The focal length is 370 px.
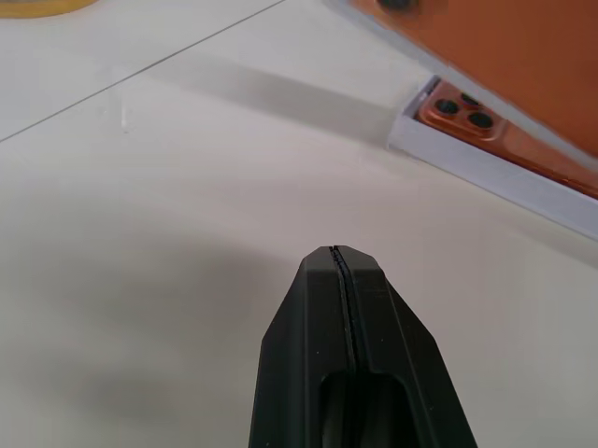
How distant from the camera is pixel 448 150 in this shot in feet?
0.695

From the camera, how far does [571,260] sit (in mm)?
191

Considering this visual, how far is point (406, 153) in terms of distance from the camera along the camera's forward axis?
233 mm

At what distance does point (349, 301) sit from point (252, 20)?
33.6 centimetres

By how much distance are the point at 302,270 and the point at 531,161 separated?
6.88 inches

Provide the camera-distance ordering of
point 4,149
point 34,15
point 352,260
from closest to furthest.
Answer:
point 352,260 < point 4,149 < point 34,15

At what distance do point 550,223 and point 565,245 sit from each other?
0.051 ft

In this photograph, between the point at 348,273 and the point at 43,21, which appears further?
the point at 43,21

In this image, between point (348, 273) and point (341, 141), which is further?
point (341, 141)

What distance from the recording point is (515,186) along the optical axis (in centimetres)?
20.3

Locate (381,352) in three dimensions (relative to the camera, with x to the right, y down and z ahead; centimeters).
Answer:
(1.4, 2.1, 6.1)

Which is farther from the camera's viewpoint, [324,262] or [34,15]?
[34,15]

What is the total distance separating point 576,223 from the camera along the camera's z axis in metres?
0.197

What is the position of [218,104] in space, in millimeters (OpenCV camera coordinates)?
(-55, -83, 249)

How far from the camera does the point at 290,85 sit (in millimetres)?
269

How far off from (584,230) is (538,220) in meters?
0.022

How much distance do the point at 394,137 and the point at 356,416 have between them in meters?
0.191

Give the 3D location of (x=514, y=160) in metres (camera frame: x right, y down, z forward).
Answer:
(0.116, -0.036, 0.197)

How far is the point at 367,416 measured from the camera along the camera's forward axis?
62 millimetres

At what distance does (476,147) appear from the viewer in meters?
0.203

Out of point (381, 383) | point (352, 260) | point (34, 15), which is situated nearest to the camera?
point (381, 383)

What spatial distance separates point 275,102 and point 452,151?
122mm

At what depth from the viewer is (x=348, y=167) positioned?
22.0 centimetres
